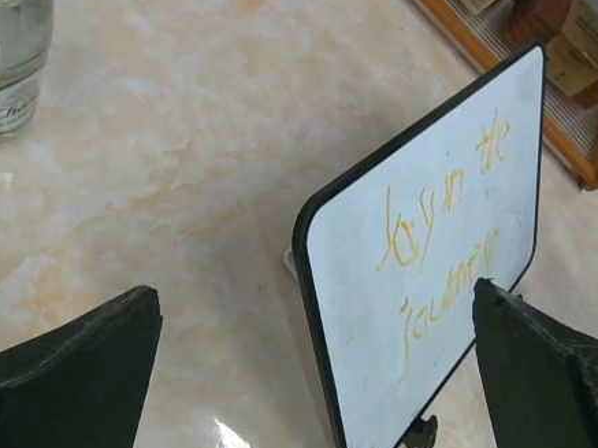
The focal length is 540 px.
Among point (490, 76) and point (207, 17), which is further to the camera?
point (207, 17)

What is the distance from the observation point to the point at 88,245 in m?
0.328

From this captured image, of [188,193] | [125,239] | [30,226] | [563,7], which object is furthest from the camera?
[563,7]

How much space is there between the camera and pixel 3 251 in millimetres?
303

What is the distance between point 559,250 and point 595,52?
9.69 inches

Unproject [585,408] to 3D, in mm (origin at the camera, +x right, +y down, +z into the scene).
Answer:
(45, 29, 82)

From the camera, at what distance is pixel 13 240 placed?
1.010 ft

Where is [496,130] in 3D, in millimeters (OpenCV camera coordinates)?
(136, -64, 366)

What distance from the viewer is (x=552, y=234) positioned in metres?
0.577

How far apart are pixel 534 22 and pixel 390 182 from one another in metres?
0.457

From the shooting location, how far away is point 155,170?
0.368 m

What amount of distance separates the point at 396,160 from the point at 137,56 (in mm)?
226

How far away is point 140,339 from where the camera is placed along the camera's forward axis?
0.419 ft

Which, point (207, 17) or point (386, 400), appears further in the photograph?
point (207, 17)

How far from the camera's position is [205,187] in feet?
1.259

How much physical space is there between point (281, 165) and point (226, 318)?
0.439 feet

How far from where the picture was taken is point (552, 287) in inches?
21.46

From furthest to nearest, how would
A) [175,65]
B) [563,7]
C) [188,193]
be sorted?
[563,7]
[175,65]
[188,193]

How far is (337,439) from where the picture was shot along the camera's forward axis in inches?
11.77

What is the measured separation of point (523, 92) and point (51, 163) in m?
0.330

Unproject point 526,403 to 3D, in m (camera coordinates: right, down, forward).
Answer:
(0.045, 0.036, 0.105)

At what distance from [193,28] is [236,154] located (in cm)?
11.3

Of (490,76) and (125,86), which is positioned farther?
(125,86)
